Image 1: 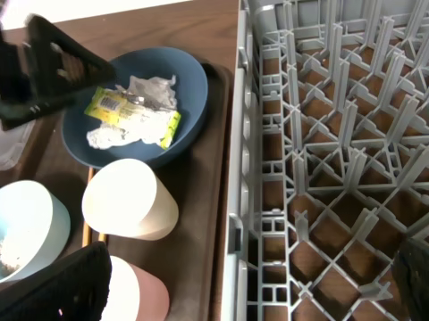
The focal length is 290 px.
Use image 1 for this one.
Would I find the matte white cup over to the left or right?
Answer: left
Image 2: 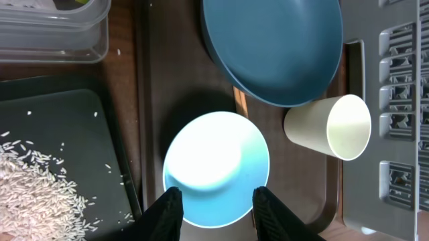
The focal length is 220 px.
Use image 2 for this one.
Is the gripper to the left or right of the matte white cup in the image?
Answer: left
